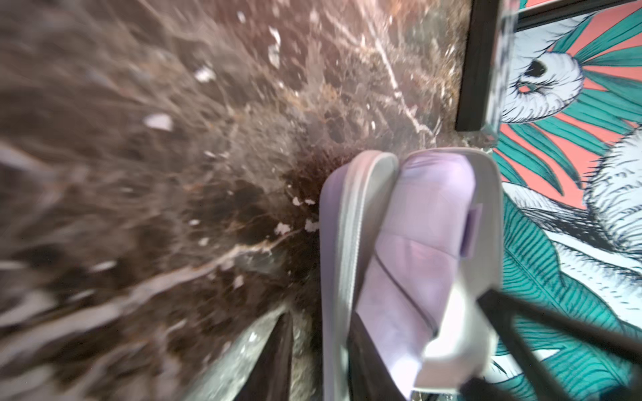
Input: is the lilac sleeve at (348, 222) farther from the camera than the lilac umbrella at (424, 222) or closer? one word please
Output: closer
Input: Seen in this image, does the gripper lie right or left of the lilac sleeve at (348, 222)?
Output: left
Input: Is the lilac umbrella at (424, 222) left or right of the fingertips from this viewpoint?
Output: right
